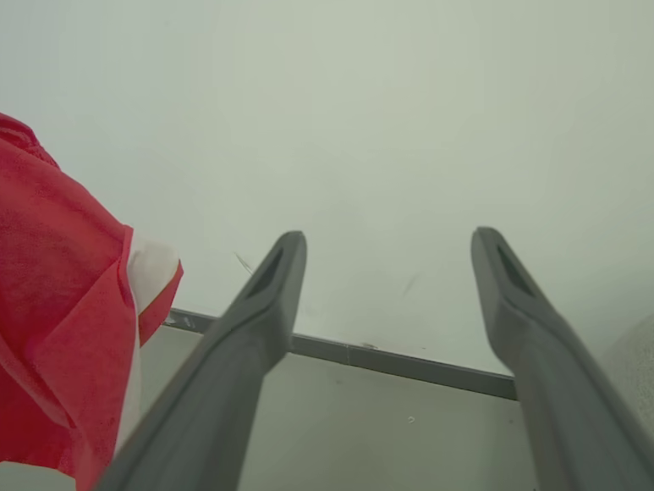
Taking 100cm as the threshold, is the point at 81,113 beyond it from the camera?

No

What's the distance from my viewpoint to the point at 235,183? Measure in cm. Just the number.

55.5

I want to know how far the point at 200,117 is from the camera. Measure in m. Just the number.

0.516

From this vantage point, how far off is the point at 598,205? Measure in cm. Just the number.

38.6

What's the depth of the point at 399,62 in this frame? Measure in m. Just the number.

0.386

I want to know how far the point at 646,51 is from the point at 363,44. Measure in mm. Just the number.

240

